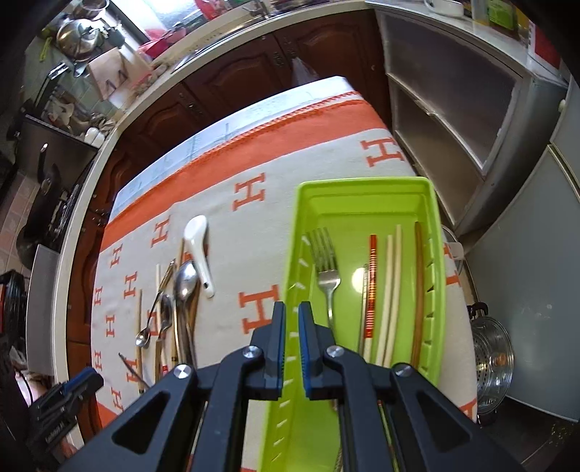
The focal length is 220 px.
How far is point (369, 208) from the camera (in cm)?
19.6
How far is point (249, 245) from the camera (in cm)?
24.4
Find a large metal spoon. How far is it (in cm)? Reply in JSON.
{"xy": [186, 279], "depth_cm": 25.0}
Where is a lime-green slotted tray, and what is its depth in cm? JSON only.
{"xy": [355, 208], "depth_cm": 20.0}
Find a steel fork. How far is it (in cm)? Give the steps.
Location: (321, 243)
Endpoints: (317, 282), (339, 277)
Apparent size = sqrt((339 - 317)^2 + (282 - 277)^2) = 23 px
Actual size: about 2.0 cm
Distance = focal length * actual size / apparent size = 220 * 2.0 / 23 = 19.1 cm
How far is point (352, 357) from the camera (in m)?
0.075
